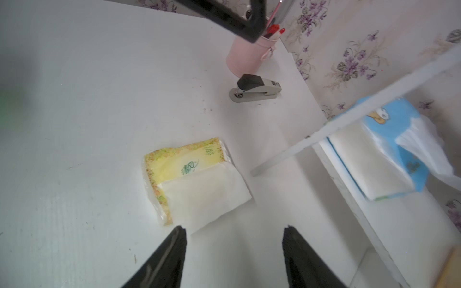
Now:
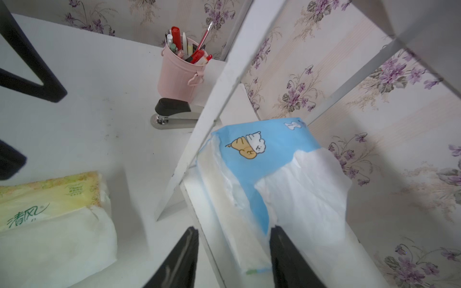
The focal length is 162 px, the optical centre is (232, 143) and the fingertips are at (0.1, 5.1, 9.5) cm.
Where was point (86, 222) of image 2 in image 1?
[225, 173]
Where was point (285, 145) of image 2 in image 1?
[402, 113]
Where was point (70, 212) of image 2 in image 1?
[212, 166]
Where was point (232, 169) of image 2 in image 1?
[373, 129]
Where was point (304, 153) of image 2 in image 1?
[414, 119]
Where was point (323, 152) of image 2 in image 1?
[424, 118]
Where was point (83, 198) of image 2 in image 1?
[216, 157]
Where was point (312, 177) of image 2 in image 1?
[423, 137]
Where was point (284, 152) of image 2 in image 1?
[403, 118]
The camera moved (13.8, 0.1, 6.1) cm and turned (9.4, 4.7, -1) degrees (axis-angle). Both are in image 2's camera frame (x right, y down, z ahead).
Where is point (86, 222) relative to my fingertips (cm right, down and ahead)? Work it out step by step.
In image 1: (225, 173)
Lens distortion: small
Without the rotation = (225, 173) rotated by (-9.4, -4.7, 1) degrees = (210, 202)
Shift in x = 210 - 86 = 124 px
Pixels from centre = 210 - 232 = -22 px
Depth = (focal length * move right - pixels from centre * move ahead) / shift = (162 * 13.8 - (-22) * 6.1) / 124 = (2235.6 - (-134.2)) / 124 = 2369.8 / 124 = 19.1 cm
Right of the camera ≈ -17.3 cm
Down from the camera ≈ 8.8 cm
From the fingertips = (right, down, depth) - fingertips = (-17.3, 8.8, 19.1) - (0.1, 5.1, 9.5) = (-17.4, 3.7, 9.6) cm
Would the fingertips close on that exact spot? no
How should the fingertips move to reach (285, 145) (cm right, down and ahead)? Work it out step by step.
In image 1: (402, 113)
Lens distortion: small
Without the rotation = (402, 113) rotated by (-9.4, -4.7, 1) degrees = (374, 144)
Shift in x = 374 - 285 = 89 px
Pixels from centre = 374 - 232 = 142 px
Depth = (focal length * move right - pixels from centre * move ahead) / shift = (162 * 13.8 - 142 * 6.1) / 89 = (2235.6 - 866.2) / 89 = 1369.4 / 89 = 15.4 cm
Right of the camera = (x - centre x) * depth / focal length = (285 - 232) * 15.4 / 162 = 5.0 cm
Down from the camera = (y - centre y) * depth / focal length = (145 - 143) * 15.4 / 162 = 0.2 cm
From the fingertips = (right, down, depth) - fingertips = (5.0, 0.2, 15.4) - (0.1, 5.1, 9.5) = (4.9, -4.9, 5.9) cm
Would the fingertips close on that exact spot? no
